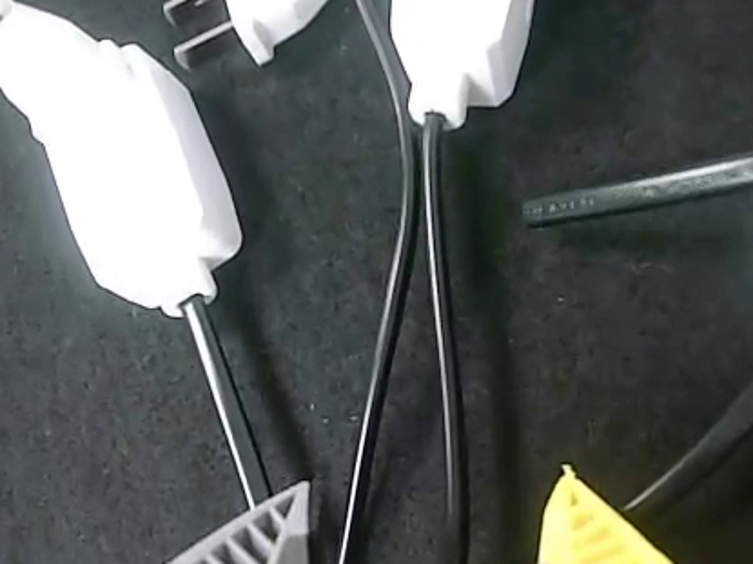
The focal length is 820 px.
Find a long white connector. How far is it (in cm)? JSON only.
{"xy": [149, 209], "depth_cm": 16.6}
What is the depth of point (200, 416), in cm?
17.6
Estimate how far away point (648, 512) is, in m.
0.135
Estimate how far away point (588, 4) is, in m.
0.152
